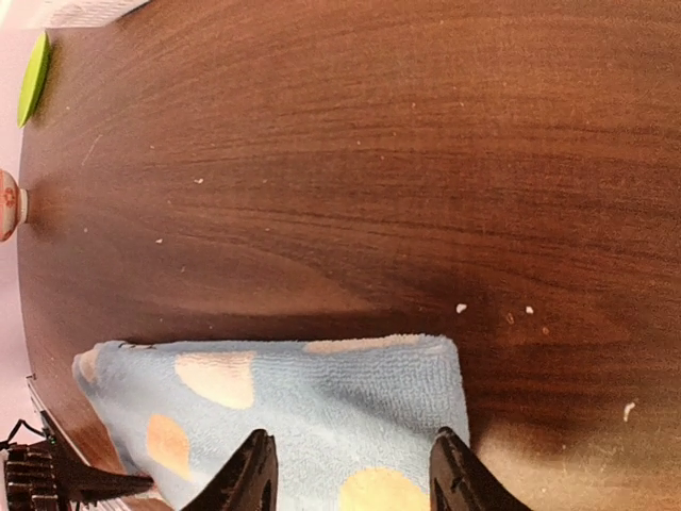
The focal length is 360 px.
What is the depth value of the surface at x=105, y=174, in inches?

Around 8.6 inches

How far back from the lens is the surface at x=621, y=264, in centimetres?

Around 8.3 centimetres

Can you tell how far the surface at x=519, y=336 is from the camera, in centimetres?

Around 9.9 centimetres

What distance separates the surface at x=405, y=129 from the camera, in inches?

Around 4.5 inches

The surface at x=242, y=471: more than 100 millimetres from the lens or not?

No

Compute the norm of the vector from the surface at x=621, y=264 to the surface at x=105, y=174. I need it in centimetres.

Around 29.5 centimetres

